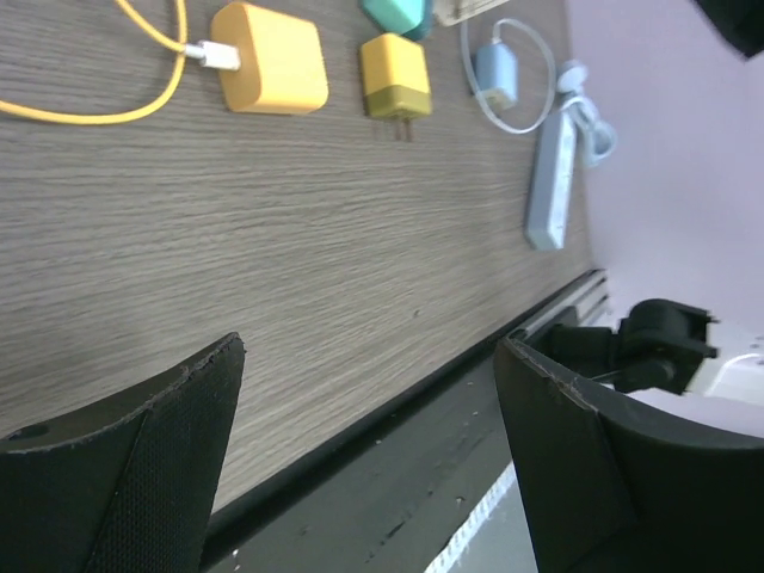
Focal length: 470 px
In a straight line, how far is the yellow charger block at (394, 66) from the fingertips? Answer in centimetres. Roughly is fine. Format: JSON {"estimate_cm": 20}
